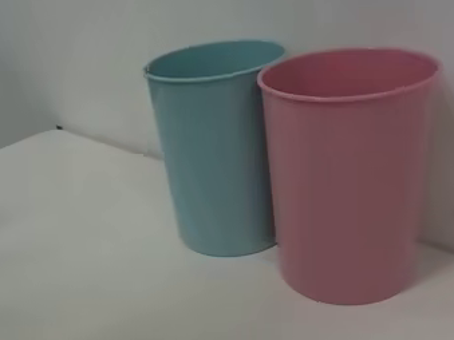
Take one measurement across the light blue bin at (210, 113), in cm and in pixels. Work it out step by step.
Actual size ≈ 26.3 cm
Edge pixels: (214, 43), (214, 255)
Size in pixels = 255 - 43 = 212 px
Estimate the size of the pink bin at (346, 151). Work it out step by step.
Actual size ≈ 26.2 cm
Edge pixels: (349, 50), (349, 303)
Size in pixels = 303 - 50 = 253 px
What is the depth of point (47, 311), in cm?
60.3
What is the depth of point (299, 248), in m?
0.538
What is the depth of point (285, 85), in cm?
54.9
